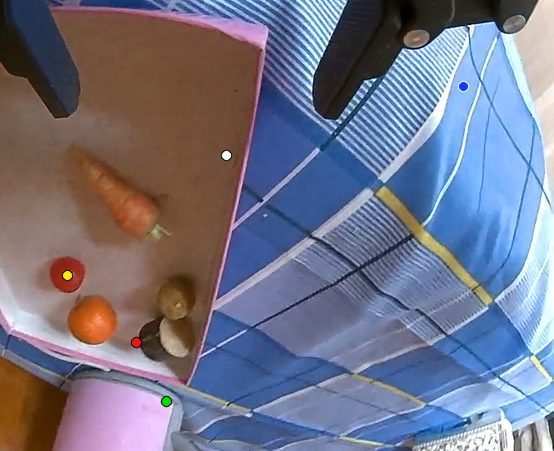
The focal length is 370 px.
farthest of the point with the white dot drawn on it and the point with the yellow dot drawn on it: The point with the yellow dot drawn on it
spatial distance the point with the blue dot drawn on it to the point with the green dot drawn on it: 42.0 cm
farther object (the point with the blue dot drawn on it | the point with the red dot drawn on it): The point with the red dot drawn on it
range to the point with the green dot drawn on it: 38.7 cm
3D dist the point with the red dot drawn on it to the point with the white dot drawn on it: 22.5 cm
